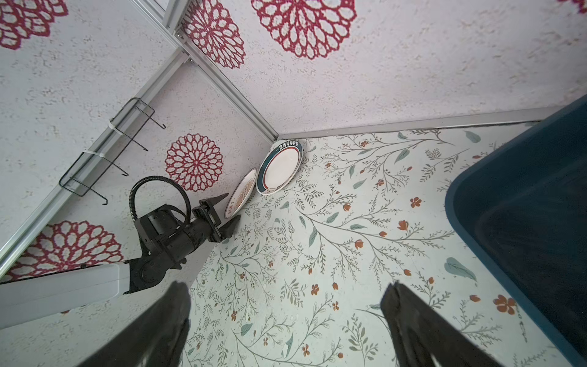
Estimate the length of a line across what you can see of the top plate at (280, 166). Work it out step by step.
True size ≈ 18.0 cm
Edges: (262, 194), (296, 140)
Size in pixels = √((296 − 262)² + (194 − 140)²) = 64 px
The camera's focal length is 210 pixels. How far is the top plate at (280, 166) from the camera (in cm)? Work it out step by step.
Depth = focal length × true size ÷ size in pixels = 210 × 18.0 ÷ 64 = 59.1 cm
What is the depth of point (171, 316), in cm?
7.9
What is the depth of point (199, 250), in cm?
66.8
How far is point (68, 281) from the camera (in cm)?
33.3
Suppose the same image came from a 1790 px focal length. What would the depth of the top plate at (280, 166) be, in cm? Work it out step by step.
Depth = focal length × true size ÷ size in pixels = 1790 × 18.0 ÷ 64 = 503.4 cm
